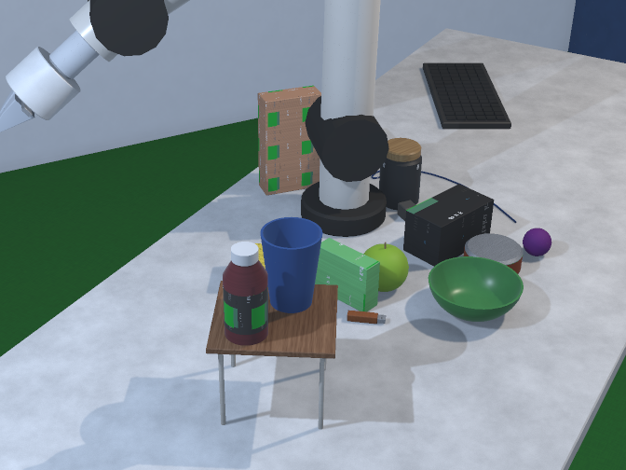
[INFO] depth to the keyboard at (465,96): 2.00 m
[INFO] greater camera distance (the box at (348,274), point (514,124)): point (514,124)
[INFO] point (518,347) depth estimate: 1.34 m
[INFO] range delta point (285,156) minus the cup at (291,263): 0.51 m
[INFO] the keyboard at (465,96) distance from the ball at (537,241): 0.57 m
